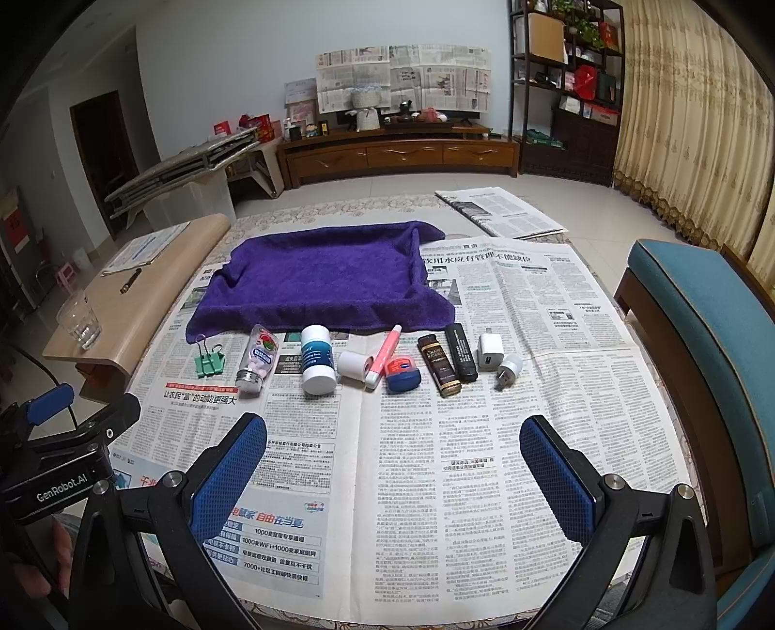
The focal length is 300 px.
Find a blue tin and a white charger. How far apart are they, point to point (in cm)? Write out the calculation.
Blue tin: pixel (401, 373), depth ≈ 29.6 cm
White charger: pixel (489, 352), depth ≈ 30.0 cm
Offset in the image plane ≈ 9.4 cm
Depth offset = 30.0 − 29.6 = 0.4 cm
Straight-line distance = √(offset in the image plane² + depth offset²) = √(9.4² + 0.4²) = 9.4 cm
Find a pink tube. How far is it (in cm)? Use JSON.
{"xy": [384, 353], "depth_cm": 32.1}
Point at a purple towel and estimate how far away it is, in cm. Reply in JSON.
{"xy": [319, 276], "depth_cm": 44.8}
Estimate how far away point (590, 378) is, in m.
0.287
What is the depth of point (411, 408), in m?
0.291
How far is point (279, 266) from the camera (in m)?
0.480
